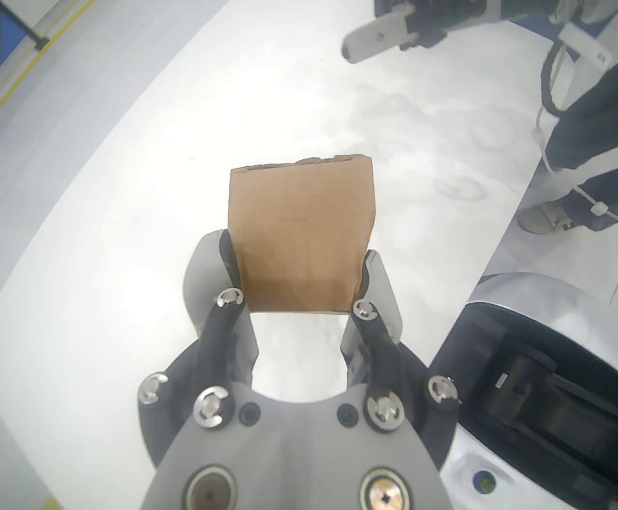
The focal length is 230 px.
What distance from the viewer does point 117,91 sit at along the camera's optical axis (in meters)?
1.33

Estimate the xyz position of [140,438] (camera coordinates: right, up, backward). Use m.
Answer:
(-0.204, -0.235, -0.276)

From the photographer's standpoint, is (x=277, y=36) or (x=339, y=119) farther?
(x=277, y=36)

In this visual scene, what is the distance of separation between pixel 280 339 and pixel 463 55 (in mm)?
484

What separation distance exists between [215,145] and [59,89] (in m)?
2.11

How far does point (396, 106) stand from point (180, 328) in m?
0.42

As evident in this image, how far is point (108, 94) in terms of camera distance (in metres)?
1.34

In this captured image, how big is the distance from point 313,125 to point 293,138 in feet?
0.12

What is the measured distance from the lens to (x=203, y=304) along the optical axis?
8.5cm

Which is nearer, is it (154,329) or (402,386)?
(402,386)

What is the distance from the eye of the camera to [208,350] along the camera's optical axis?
70 mm

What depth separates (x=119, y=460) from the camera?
27.4 centimetres

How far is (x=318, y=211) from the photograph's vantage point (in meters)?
0.12

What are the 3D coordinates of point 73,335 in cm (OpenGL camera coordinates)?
(-33.9, -12.0, -32.2)

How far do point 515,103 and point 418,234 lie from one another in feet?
0.80

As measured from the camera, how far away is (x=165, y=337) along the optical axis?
30.1cm

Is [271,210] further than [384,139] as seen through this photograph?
No

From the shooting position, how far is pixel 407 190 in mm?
292

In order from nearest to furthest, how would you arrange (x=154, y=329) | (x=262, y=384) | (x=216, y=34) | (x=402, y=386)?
1. (x=402, y=386)
2. (x=262, y=384)
3. (x=154, y=329)
4. (x=216, y=34)

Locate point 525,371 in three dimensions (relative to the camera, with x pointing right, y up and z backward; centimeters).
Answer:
(57.2, -29.7, -54.4)

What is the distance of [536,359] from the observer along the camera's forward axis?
547mm

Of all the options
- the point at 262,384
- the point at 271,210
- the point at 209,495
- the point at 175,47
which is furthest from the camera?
the point at 175,47

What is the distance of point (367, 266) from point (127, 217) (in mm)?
394
